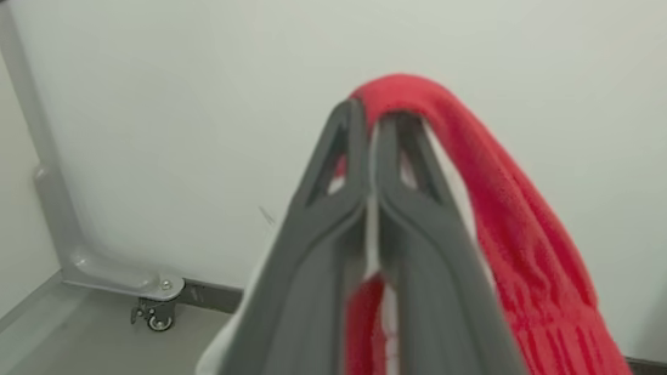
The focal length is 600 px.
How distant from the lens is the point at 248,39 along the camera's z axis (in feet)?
2.189

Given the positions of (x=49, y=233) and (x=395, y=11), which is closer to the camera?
(x=395, y=11)

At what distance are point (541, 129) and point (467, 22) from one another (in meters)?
0.130

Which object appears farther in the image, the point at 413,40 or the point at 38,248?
the point at 38,248

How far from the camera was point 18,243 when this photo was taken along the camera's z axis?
2.812 feet

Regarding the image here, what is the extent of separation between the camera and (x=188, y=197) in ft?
2.752

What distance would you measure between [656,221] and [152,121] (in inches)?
23.61

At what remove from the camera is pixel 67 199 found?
0.907m

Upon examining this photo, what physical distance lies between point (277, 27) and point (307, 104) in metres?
0.096

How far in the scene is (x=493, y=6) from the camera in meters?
0.544

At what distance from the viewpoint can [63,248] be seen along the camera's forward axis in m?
0.916

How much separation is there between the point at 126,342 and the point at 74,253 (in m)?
0.153

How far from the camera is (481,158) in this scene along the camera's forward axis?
0.100 meters

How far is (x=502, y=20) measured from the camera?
548 mm

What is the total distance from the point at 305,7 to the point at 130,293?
50.9 cm

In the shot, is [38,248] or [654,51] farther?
[38,248]

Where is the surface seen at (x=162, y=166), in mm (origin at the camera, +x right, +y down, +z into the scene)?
(-232, -29, 828)

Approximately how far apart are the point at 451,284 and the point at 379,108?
1.38 inches

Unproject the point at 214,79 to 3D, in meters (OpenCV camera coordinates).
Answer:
(-0.143, -0.130, 0.716)

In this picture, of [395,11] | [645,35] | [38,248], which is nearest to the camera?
[645,35]

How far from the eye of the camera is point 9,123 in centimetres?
81.4

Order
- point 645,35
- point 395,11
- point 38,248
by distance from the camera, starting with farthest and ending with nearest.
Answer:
point 38,248 → point 395,11 → point 645,35

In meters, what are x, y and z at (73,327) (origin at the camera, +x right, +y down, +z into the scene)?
(-0.394, 0.209, 0.956)
